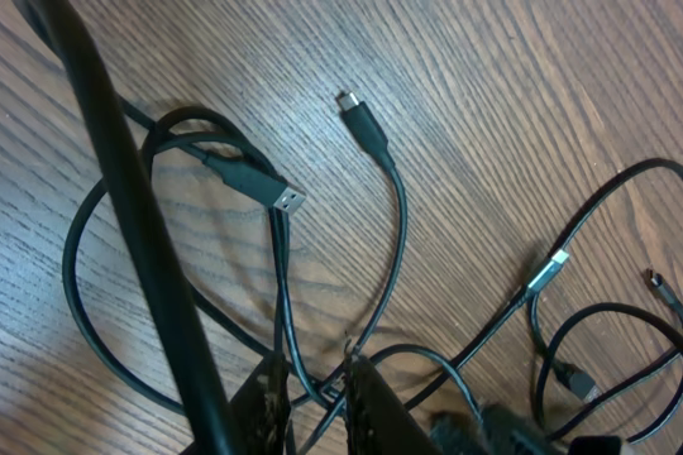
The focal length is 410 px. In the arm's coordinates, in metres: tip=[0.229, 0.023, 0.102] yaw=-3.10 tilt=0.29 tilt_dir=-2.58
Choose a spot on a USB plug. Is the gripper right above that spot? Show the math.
USB plug: pixel (283, 200)
Spot straight below the gripper: (263, 227)
Gap right in the picture ≈ 0.010 m
Gap up in the picture ≈ 0.014 m
Picture right, in the arm's axes = (cos(yaw), sin(yaw)) = (cos(-3.10), sin(-3.10)) = (-0.999, -0.042)
Picture up, in the arm's axes = (-sin(yaw), cos(yaw)) = (0.042, -0.999)
Move = gap right * picture right + gap up * picture up = 0.010 * (-0.999, -0.042) + 0.014 * (0.042, -0.999) = (-0.009, -0.014) m
Target = tip + move = (0.229, 0.023) + (-0.009, -0.014) = (0.220, 0.009) m
Distance to move = sqrt((-0.009)^2 + (-0.014)^2) = 0.017 m
Lined up (within 0.02 m)? 0.017 < 0.02, so yes
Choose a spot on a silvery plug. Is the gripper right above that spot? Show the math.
Silvery plug: pixel (549, 268)
Spot straight below the gripper: (263, 227)
Gap right in the picture ≈ 0.172 m
Gap up in the picture ≈ -0.037 m
Picture right, in the arm's axes = (cos(yaw), sin(yaw)) = (cos(-3.10), sin(-3.10)) = (-0.999, -0.042)
Picture up, in the arm's axes = (-sin(yaw), cos(yaw)) = (0.042, -0.999)
Move = gap right * picture right + gap up * picture up = 0.172 * (-0.999, -0.042) + (-0.037) * (0.042, -0.999) = (-0.173, 0.030) m
Target = tip + move = (0.229, 0.023) + (-0.173, 0.030) = (0.056, 0.053) m
Distance to move = sqrt((-0.173)^2 + 0.030^2) = 0.176 m
Lined up (within 0.02 m)? 0.176 >= 0.02, so no
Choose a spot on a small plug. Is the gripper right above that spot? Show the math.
Small plug: pixel (352, 104)
Spot straight below the gripper: (263, 227)
Gap right in the picture ≈ 0.042 m
Gap up in the picture ≈ 0.057 m
Picture right, in the arm's axes = (cos(yaw), sin(yaw)) = (cos(-3.10), sin(-3.10)) = (-0.999, -0.042)
Picture up, in the arm's axes = (-sin(yaw), cos(yaw)) = (0.042, -0.999)
Move = gap right * picture right + gap up * picture up = 0.042 * (-0.999, -0.042) + 0.057 * (0.042, -0.999) = (-0.040, -0.059) m
Target = tip + move = (0.229, 0.023) + (-0.040, -0.059) = (0.189, -0.036) m
Distance to move = sqrt((-0.040)^2 + (-0.059)^2) = 0.071 m
Lined up (within 0.02 m)? 0.071 >= 0.02, so no
